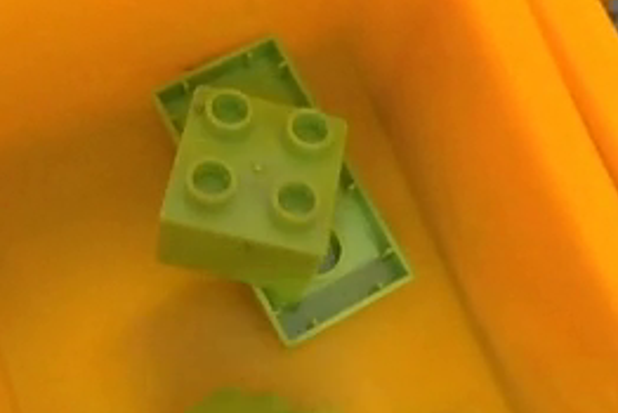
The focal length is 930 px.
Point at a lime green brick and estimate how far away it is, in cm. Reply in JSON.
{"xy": [251, 197], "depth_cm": 17.9}
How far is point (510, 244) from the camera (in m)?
0.169
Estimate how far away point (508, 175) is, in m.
0.158
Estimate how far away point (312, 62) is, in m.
0.221
